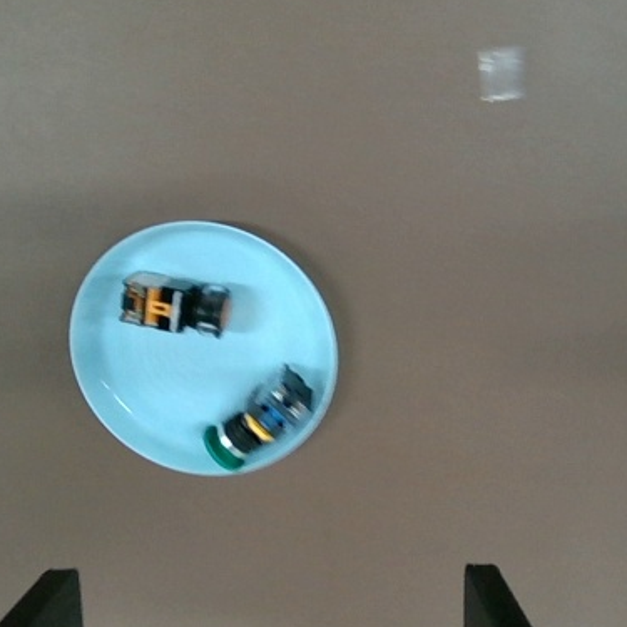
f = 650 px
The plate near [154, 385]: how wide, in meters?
Probably around 0.187 m.
